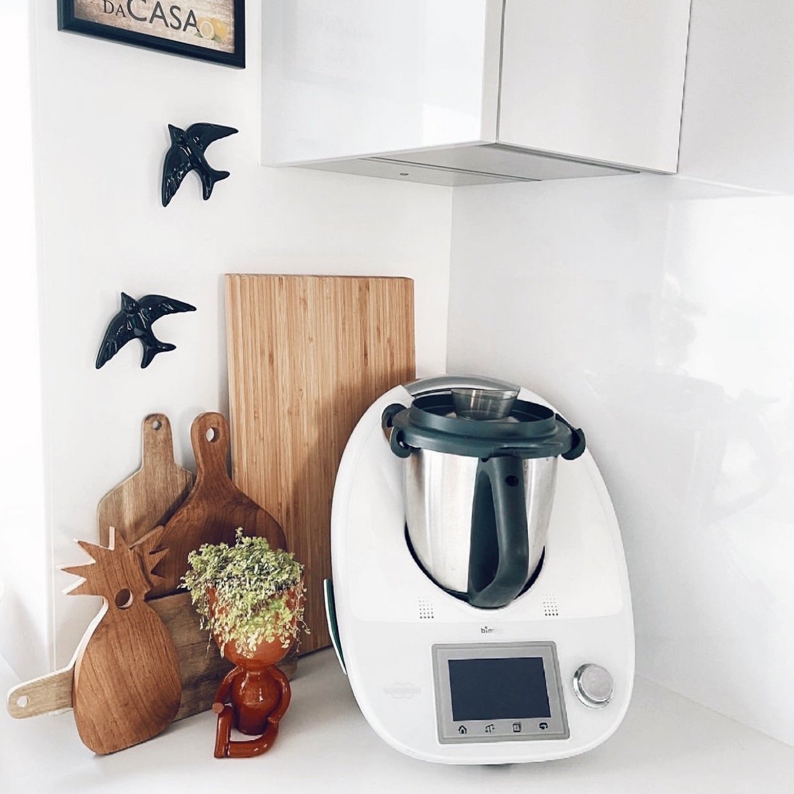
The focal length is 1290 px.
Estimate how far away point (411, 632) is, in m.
1.369
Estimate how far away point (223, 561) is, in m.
1.380
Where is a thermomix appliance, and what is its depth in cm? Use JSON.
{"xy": [478, 576], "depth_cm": 136.3}
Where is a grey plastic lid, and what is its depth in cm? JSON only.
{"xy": [481, 436], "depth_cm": 132.3}
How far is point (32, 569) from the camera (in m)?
1.418
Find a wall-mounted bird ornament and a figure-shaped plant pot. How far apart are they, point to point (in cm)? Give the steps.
Wall-mounted bird ornament: at (139, 326), depth: about 139.0 cm
Figure-shaped plant pot: at (251, 696), depth: about 137.2 cm
Offset in the image plane: about 41.3 cm
Depth offset = 139.0 - 137.2 = 1.8 cm
Distance = sqrt(offset in the image plane^2 + depth offset^2) = sqrt(41.3^2 + 1.8^2) = 41.3 cm
